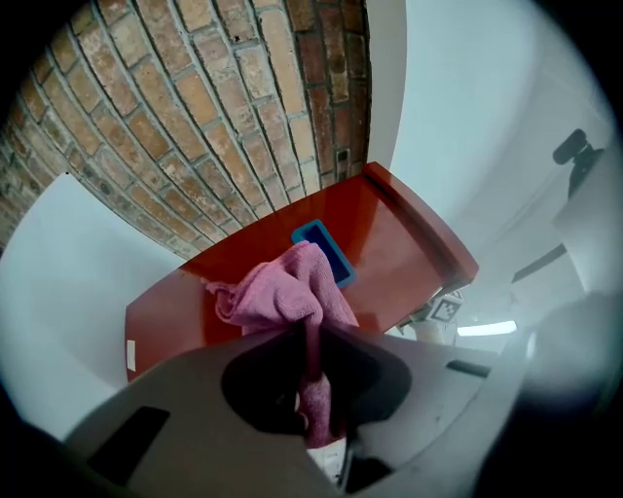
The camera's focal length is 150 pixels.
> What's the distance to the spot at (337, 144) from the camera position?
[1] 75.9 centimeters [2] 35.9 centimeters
2
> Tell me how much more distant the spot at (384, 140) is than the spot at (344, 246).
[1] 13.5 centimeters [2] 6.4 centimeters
1
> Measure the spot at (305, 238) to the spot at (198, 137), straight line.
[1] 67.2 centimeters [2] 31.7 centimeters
2
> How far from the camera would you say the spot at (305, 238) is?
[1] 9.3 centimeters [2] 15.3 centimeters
2
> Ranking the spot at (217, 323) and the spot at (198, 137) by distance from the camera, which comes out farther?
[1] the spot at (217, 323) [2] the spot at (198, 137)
2
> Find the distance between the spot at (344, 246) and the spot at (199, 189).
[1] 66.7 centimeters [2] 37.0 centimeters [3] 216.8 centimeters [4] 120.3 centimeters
2
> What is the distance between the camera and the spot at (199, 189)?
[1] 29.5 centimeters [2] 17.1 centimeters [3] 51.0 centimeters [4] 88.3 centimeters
1
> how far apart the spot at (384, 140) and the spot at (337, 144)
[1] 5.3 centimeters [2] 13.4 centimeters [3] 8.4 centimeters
2
